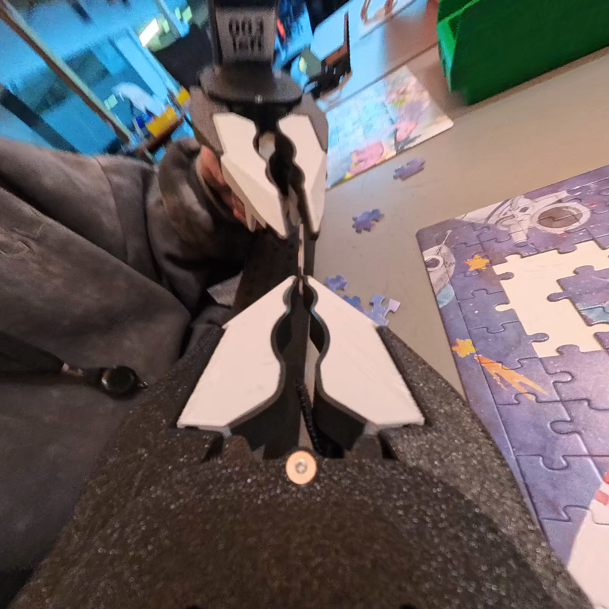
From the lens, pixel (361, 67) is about 64 centimeters away.
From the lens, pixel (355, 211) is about 34 centimeters away.
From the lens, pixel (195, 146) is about 29 centimeters away.
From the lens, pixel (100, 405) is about 24 centimeters away.
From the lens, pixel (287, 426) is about 21 centimeters away.
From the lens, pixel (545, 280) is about 19 centimeters away.
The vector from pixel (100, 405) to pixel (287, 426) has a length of 18 centimeters.
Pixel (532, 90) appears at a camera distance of 30 centimeters.
